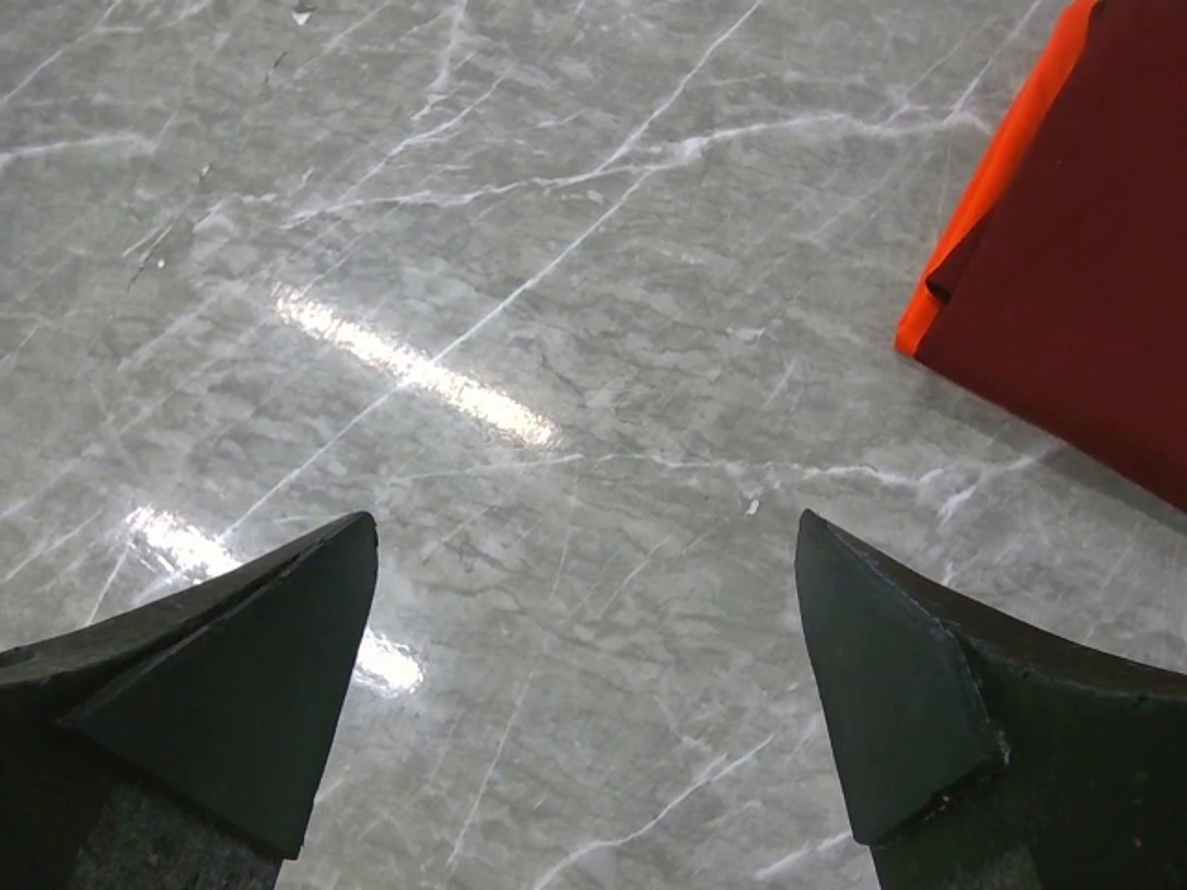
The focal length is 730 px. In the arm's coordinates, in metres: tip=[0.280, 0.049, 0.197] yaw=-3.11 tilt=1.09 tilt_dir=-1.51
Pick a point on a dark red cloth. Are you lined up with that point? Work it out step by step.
Dark red cloth: pixel (1061, 325)
Going straight down, the gripper lands at: (629, 569)
Gap right in the image ≈ 0.180 m
Gap up in the image ≈ 0.095 m
Image right, in the arm's axes = (cos(yaw), sin(yaw)) = (cos(-3.11), sin(-3.11)) = (-1.000, -0.032)
Image up, in the arm's axes = (-sin(yaw), cos(yaw)) = (0.032, -1.000)
Move = gap right × image right + gap up × image up = 0.180 × (-1.000, -0.032) + 0.095 × (0.032, -1.000) = (-0.177, -0.101) m
Goal = tip + move = (0.280, 0.049) + (-0.177, -0.101) = (0.103, -0.052) m
Length of the move = √((-0.177)² + (-0.101)²) = 0.204 m
Lined up (within 0.02 m)? 0.204 ≥ 0.02, so no
